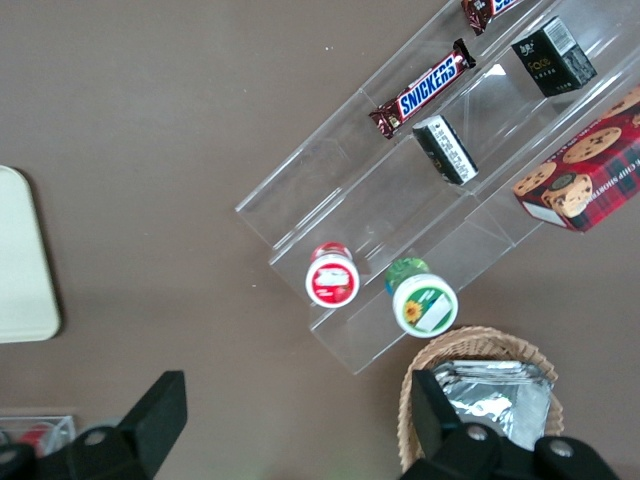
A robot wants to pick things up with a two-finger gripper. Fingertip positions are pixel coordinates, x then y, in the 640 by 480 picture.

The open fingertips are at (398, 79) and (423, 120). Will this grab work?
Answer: No

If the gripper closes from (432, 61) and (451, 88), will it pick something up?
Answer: Yes

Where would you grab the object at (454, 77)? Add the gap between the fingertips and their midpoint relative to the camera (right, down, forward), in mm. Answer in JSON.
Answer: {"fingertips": [[408, 73], [437, 105]], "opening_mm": 56, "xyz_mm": [128, -196, 498]}

